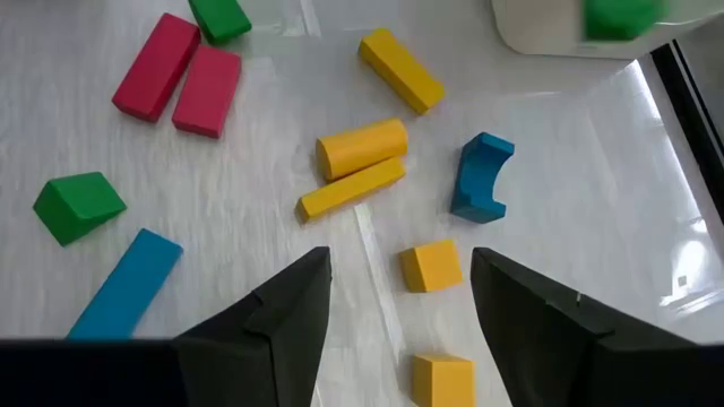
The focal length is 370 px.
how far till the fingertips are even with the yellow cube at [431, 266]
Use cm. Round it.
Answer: 12 cm
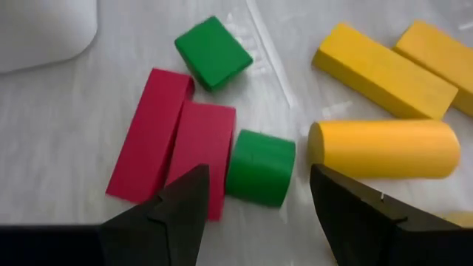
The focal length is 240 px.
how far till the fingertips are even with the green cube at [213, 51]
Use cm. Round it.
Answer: 5 cm
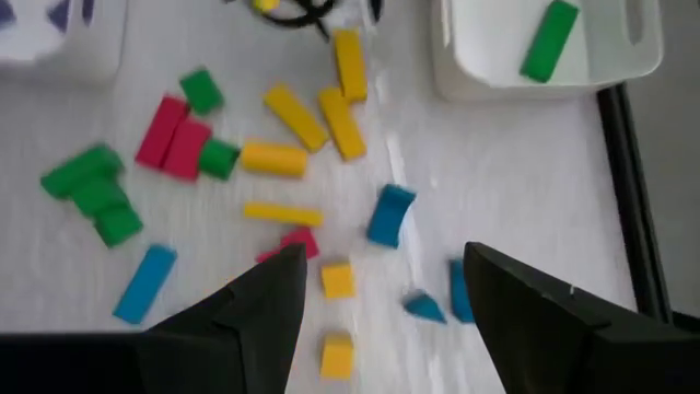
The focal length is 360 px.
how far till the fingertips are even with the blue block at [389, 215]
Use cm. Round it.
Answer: 24 cm
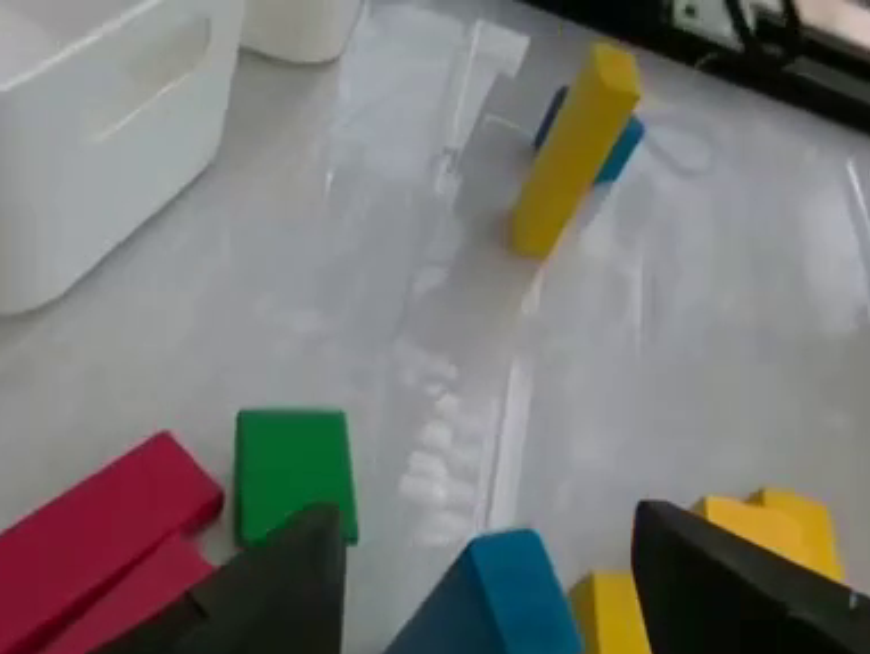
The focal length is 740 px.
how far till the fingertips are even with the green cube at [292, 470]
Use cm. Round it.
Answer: 8 cm
